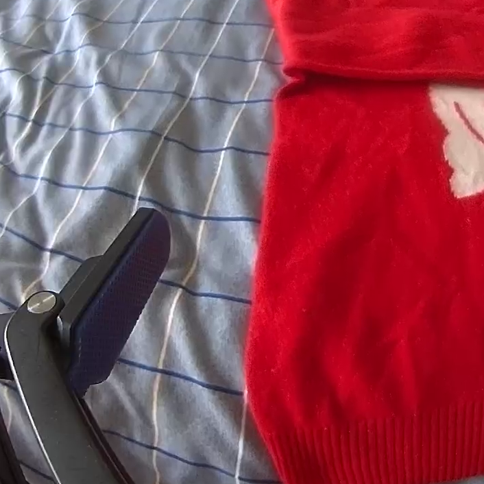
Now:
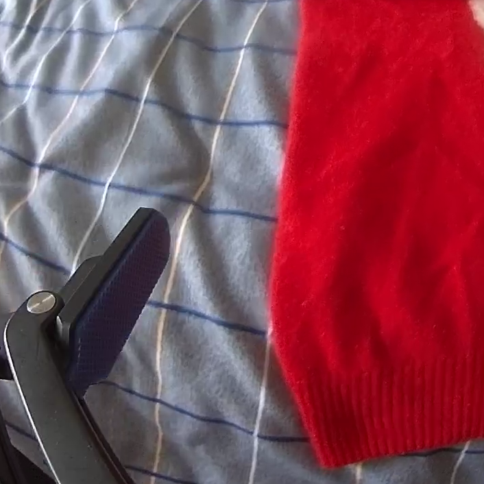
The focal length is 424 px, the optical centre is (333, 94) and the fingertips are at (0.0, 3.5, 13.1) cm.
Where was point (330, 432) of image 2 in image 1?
[298, 476]
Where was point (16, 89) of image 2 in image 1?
[26, 179]
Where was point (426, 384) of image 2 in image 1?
[379, 438]
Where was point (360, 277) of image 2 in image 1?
[319, 350]
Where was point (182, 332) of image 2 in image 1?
[173, 393]
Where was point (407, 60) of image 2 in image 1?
[368, 158]
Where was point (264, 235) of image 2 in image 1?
[241, 315]
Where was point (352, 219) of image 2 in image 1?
[313, 303]
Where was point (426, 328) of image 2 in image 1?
[377, 392]
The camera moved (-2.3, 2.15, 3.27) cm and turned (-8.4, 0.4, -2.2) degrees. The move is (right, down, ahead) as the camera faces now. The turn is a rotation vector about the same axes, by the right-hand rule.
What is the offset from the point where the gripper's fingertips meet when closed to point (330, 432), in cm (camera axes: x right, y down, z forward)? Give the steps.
In image 1: (298, 476)
Lens distortion: too large to triangulate
Depth by eye ≈ 13.1 cm
Right of the camera ≈ -0.1 cm
Down from the camera ≈ 13.7 cm
From the fingertips = (right, down, depth) - fingertips = (-0.1, 13.7, 13.1) - (0.0, 3.5, 13.1) = (-0.1, 10.2, 0.0) cm
If I closed now, would that point be between the fingertips? no
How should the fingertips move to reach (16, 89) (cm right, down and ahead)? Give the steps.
In image 1: (26, 179)
Lens distortion: too large to triangulate
Depth by eye ≈ 23.0 cm
Right of the camera ≈ -21.6 cm
Down from the camera ≈ -0.3 cm
From the fingertips = (right, down, depth) - fingertips = (-21.6, -0.3, 23.0) - (0.0, 3.5, 13.1) = (-21.6, -3.8, 9.9) cm
If I closed now, would that point be between the fingertips? no
